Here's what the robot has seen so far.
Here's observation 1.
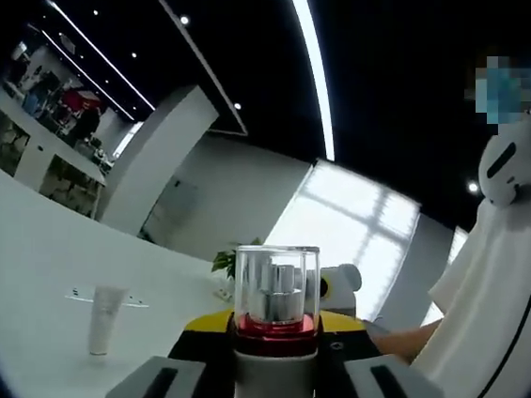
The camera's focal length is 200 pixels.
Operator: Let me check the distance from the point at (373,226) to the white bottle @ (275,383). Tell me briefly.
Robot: 2.70 metres
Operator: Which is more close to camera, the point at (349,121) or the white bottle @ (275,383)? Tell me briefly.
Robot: Going with the white bottle @ (275,383).
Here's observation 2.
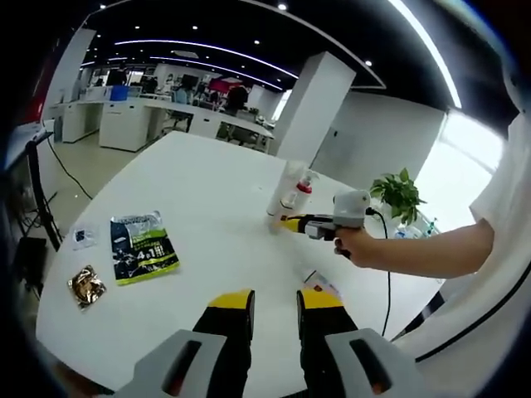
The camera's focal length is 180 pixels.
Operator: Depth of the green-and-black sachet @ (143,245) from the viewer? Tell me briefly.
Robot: Somewhere near 0.24 metres.
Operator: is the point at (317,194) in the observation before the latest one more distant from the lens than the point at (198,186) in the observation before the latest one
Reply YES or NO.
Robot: NO
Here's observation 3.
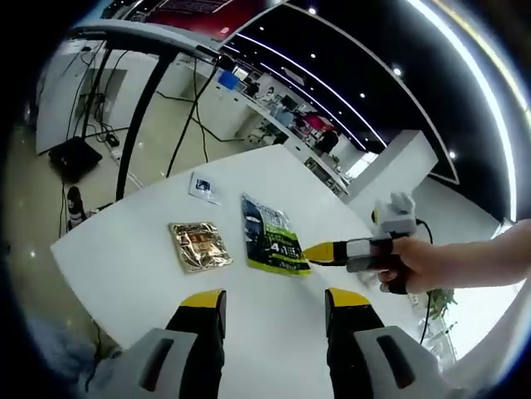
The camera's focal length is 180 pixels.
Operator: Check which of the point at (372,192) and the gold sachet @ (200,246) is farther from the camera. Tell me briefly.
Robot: The point at (372,192) is further away.
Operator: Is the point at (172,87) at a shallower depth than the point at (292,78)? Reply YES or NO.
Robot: YES
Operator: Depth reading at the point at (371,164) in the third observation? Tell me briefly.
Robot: 2.78 metres or so.
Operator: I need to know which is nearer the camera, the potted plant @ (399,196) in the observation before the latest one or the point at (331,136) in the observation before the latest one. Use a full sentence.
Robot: It looks like the potted plant @ (399,196) in the observation before the latest one is nearer.
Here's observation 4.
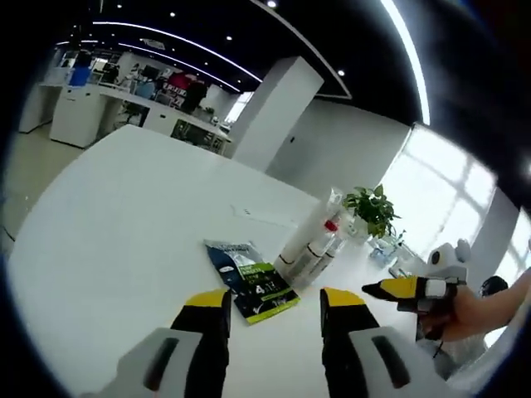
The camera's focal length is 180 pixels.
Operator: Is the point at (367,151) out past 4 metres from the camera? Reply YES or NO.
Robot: NO
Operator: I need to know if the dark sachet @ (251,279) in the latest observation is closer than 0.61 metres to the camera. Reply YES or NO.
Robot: YES
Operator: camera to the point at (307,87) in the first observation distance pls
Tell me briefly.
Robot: 2.11 metres from the camera.
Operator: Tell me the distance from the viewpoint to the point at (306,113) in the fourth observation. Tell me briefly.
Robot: It's 3.39 metres away.
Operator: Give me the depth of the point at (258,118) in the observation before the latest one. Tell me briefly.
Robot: It's roughly 2.90 metres from the lens.
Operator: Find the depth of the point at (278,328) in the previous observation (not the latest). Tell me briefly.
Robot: It's 0.17 metres away.
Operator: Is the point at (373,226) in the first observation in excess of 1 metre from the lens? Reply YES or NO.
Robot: YES
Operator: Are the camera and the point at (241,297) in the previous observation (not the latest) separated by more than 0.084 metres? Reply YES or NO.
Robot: YES
